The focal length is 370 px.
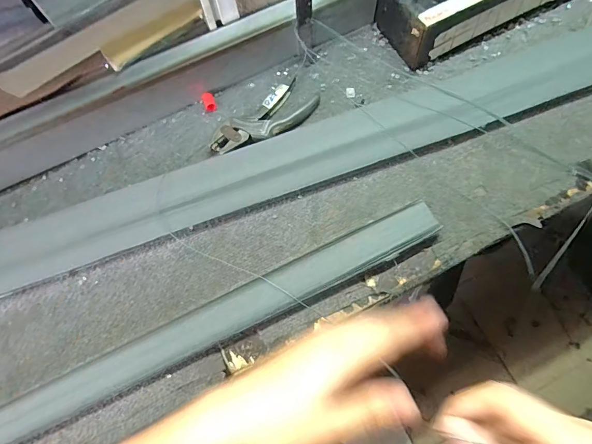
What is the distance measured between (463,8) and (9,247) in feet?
2.42

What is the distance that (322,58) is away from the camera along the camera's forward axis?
0.60 m

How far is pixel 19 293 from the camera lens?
20.06 inches

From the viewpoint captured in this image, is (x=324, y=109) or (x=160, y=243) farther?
(x=324, y=109)

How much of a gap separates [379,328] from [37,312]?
478 millimetres

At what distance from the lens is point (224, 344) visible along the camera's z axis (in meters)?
0.46

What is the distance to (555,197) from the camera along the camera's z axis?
1.669ft

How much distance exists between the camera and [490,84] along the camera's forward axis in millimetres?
565

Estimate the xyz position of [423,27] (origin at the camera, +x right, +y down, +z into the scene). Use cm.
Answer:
(18.3, -28.0, 53.2)

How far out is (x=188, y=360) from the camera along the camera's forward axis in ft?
1.49

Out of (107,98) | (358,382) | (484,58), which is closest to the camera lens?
(358,382)

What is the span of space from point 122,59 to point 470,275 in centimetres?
135.4

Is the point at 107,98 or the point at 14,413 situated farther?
the point at 107,98

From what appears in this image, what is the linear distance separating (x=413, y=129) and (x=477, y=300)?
1.10 m

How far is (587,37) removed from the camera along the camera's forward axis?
0.60 meters

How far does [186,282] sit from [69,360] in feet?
0.56

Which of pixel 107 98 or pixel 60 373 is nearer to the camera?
pixel 60 373

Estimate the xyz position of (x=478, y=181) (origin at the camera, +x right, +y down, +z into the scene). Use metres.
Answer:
(0.259, -0.058, 0.526)

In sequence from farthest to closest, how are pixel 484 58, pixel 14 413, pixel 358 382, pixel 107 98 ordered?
pixel 484 58, pixel 107 98, pixel 14 413, pixel 358 382

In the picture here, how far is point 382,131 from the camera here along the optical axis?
0.53 m

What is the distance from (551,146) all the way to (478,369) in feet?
3.64

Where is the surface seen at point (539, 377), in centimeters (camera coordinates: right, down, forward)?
(88.9, 56.6, 135.2)

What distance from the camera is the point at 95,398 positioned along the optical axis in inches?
17.42
